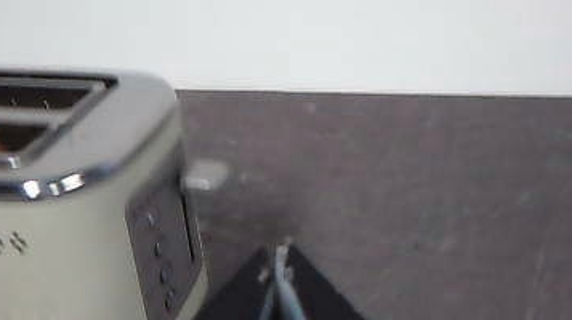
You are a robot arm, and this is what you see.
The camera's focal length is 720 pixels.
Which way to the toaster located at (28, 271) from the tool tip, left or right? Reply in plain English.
left
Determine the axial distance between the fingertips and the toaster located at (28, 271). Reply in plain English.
Roughly 23.2 centimeters ahead of the tips.
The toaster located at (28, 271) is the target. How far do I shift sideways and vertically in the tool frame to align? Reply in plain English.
You'd move 13.5 centimeters left and 14.3 centimeters down.
